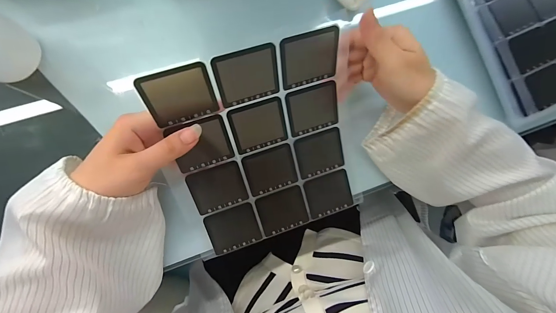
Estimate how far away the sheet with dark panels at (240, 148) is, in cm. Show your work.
Opposite edges: (134, 87), (339, 30)
Physical size ≈ 21.8 cm
Size in the image = sqrt((339 - 134)^2 + (87 - 30)^2) = 213 px
Focal length ≈ 260 px
Distance from the camera = focal length * physical size / size in the image = 260 * 21.8 / 213 = 26.6 cm
